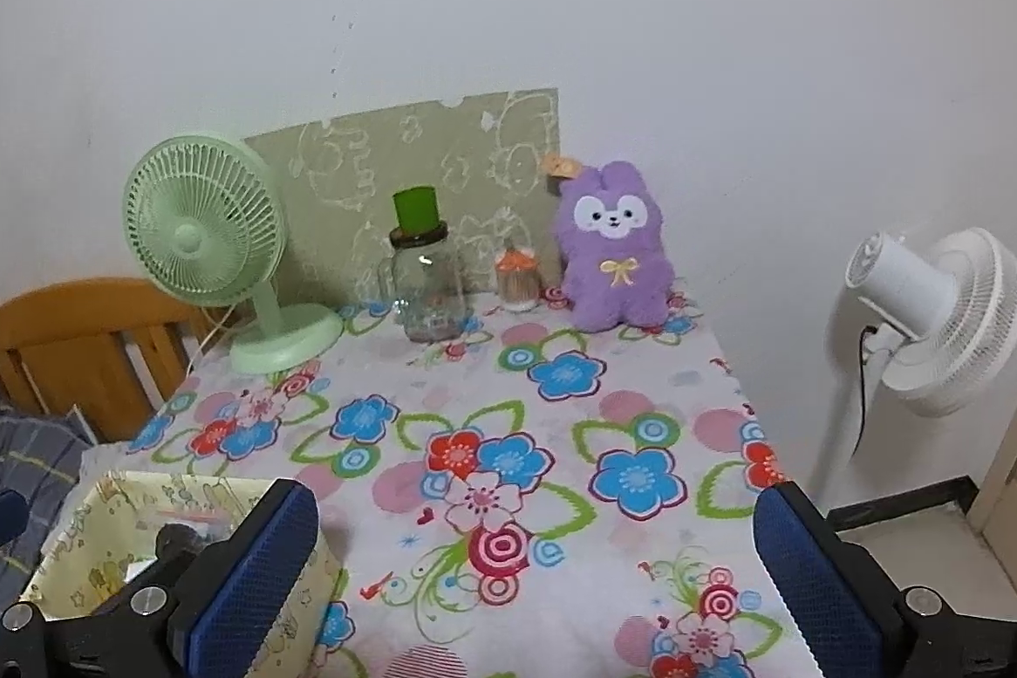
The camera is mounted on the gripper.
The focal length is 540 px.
(1) Between the green desk fan @ 201,209 and the white fan @ 952,308, how far is it?
Solution: 94.8 cm
(2) At what distance from the camera does the purple plush rabbit @ 608,222 appear?
Solution: 64.6 cm
(3) What does the purple plush rabbit @ 608,222 measure across?
Solution: 12.5 cm
